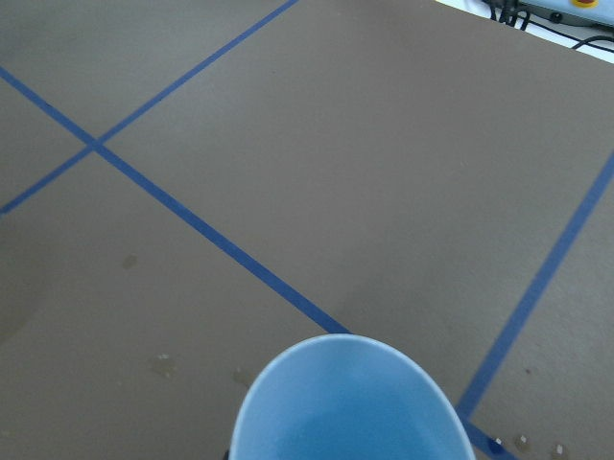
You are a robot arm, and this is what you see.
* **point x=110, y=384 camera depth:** 30.2 cm
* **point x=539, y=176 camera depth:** 37.1 cm
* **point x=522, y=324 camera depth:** 30.8 cm
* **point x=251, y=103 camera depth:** 43.9 cm
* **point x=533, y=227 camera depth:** 34.7 cm
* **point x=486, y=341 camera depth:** 30.3 cm
